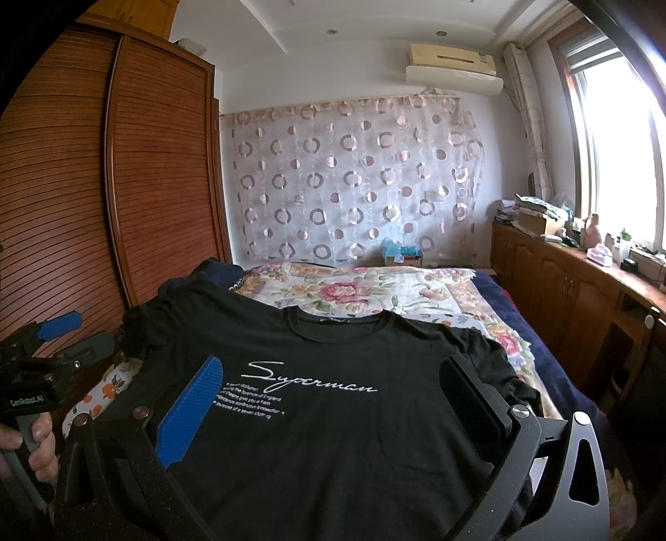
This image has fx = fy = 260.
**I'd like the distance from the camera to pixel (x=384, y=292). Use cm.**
Approximately 122.0 centimetres.

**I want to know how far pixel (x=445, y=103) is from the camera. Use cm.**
Approximately 163.7 centimetres.

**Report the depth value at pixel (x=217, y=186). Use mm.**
Approximately 1272 millimetres.

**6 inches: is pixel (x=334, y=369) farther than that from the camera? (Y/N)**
Y.

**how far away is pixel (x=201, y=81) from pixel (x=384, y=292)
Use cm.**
Approximately 148.7 centimetres.

